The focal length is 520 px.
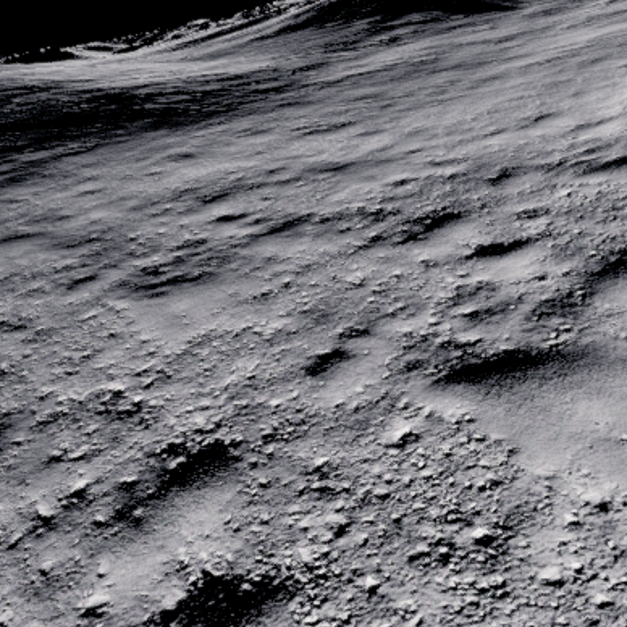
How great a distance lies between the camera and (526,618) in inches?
99.4

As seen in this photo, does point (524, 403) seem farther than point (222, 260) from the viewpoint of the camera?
No

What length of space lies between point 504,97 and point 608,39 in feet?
16.9

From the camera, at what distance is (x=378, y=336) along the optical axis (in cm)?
462

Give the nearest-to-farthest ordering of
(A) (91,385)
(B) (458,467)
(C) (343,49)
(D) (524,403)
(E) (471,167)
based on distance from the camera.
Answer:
(B) (458,467), (D) (524,403), (A) (91,385), (E) (471,167), (C) (343,49)

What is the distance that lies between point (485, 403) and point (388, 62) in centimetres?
1611

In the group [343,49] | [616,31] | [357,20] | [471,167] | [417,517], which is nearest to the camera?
[417,517]

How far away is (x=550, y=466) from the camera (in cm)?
313

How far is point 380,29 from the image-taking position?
76.4 feet

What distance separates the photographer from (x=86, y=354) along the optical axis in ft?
17.5

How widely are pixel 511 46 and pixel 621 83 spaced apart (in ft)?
24.3

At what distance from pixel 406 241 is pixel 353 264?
729mm

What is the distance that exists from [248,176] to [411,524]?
7.51 m

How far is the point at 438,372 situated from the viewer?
4.06 metres

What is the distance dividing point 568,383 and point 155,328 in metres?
3.89

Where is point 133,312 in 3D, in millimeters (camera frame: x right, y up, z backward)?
(-2073, 38, -5914)

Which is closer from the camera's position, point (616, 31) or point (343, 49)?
point (616, 31)

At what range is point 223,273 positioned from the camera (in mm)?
6284

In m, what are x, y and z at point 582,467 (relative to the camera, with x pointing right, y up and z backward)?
(1.50, -0.84, -3.07)

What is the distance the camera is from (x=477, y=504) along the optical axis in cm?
305

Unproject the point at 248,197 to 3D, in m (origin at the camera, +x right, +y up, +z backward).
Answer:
(-1.10, 1.97, -8.45)

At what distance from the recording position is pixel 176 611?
298 cm
